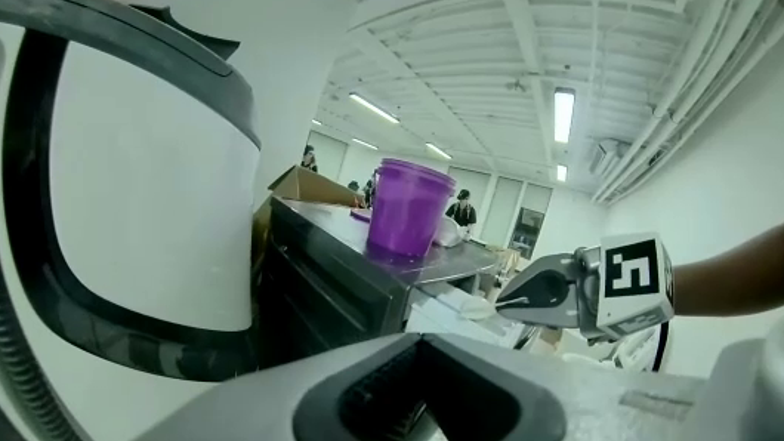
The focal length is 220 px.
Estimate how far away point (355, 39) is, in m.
2.13
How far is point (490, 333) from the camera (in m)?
0.29
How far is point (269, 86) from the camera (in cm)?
110.1
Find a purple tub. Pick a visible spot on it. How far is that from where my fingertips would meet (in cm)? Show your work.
Where the fingertips would meet: at (431, 324), depth ≈ 11.0 cm
Purple tub: at (409, 209), depth ≈ 40.6 cm
Ahead = object depth - fingertip depth = 40.6 - 11.0 = 29.6 cm
Right of the fingertips ≈ -2.2 cm
Down from the fingertips ≈ -7.7 cm
Distance = sqrt(ahead^2 + right^2 + down^2) = sqrt(29.6^2 + (-2.2)^2 + (-7.7)^2) = 30.7 cm
